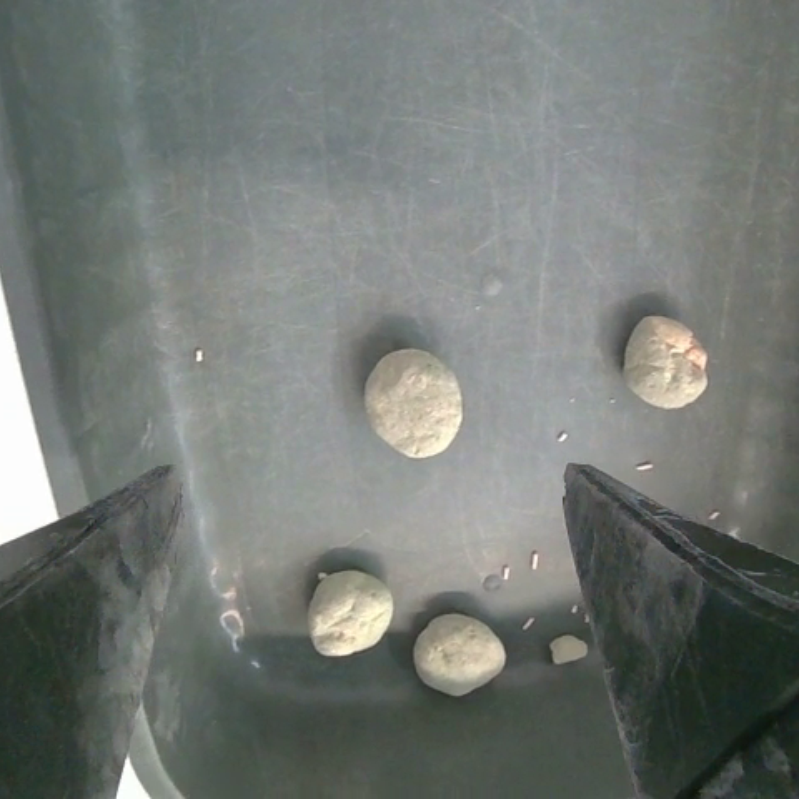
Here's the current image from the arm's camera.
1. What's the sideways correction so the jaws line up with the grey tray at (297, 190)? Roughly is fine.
0.02 meters left
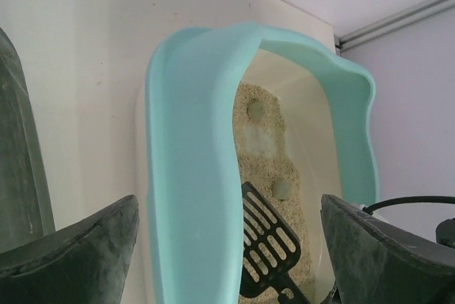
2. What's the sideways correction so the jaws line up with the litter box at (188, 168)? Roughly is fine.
0.04 meters left
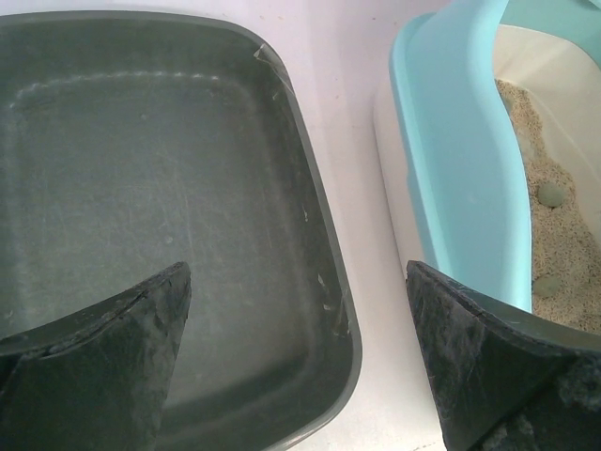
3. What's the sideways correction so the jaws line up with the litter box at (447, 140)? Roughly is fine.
0.12 meters right
